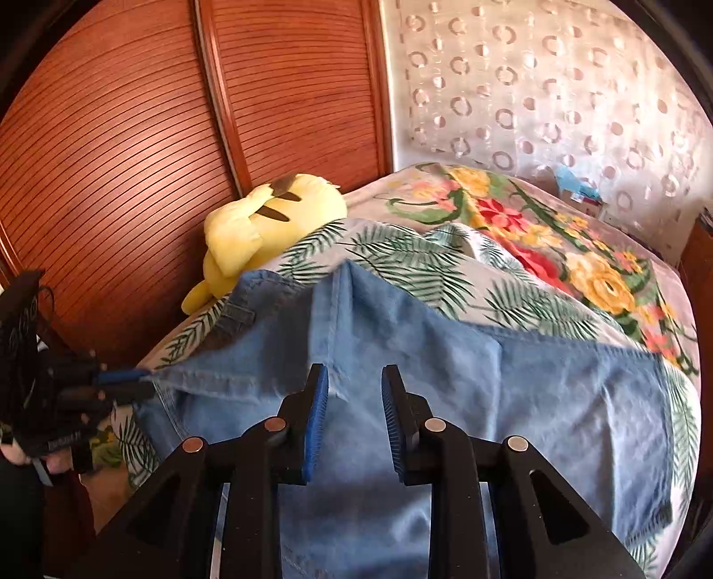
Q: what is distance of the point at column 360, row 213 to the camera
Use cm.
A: Roughly 80.6 centimetres.
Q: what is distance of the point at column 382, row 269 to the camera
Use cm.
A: Roughly 33.7 centimetres.
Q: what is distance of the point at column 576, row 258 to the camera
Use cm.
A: Roughly 69.5 centimetres.
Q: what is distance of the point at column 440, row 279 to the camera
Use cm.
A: Roughly 31.5 centimetres.
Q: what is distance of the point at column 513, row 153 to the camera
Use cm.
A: Roughly 140.0 centimetres.
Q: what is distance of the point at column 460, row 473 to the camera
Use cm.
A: Roughly 5.6 centimetres.
